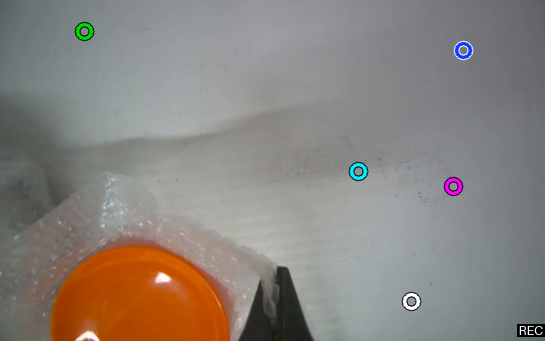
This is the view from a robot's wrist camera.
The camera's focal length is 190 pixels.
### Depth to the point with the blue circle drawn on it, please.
16.8 cm

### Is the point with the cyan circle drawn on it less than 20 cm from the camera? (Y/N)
Y

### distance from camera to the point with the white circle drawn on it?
18.3 cm

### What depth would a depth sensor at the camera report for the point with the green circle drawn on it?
16.3 cm

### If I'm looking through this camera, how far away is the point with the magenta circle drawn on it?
17.6 cm

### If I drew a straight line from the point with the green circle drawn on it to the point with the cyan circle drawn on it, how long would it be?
26.4 cm

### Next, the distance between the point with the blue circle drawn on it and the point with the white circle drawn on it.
21.8 cm

